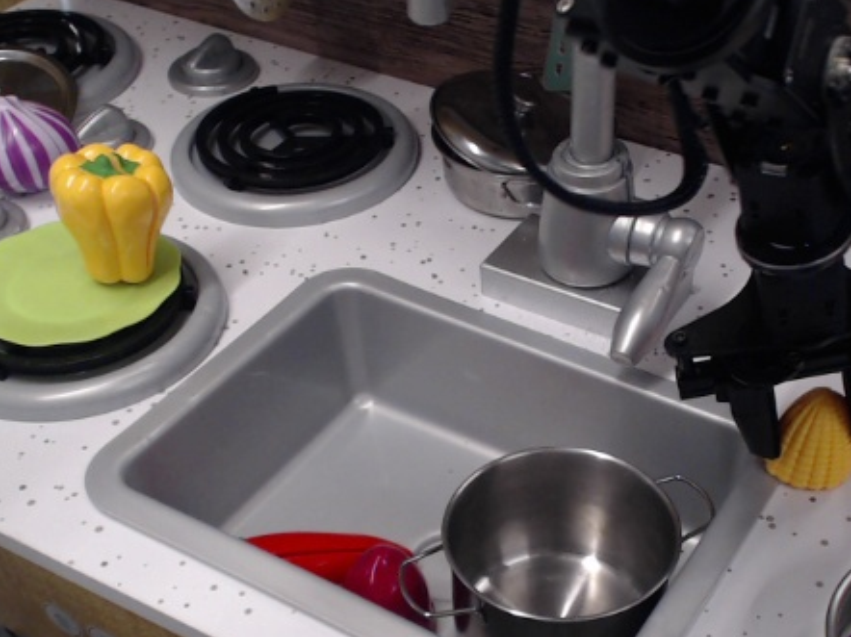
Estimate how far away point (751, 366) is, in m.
0.446
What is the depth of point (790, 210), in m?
0.379
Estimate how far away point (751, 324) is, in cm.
43.5
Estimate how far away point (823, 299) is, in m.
0.410
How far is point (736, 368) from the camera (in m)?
0.442
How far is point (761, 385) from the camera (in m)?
0.439
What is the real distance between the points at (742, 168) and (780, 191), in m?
0.014
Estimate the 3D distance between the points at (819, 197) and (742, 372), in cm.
8.7
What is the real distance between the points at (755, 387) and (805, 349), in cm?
2.5
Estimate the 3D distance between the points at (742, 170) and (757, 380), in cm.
9.1
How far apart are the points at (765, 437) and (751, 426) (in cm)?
1.0
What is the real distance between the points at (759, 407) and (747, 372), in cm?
1.6
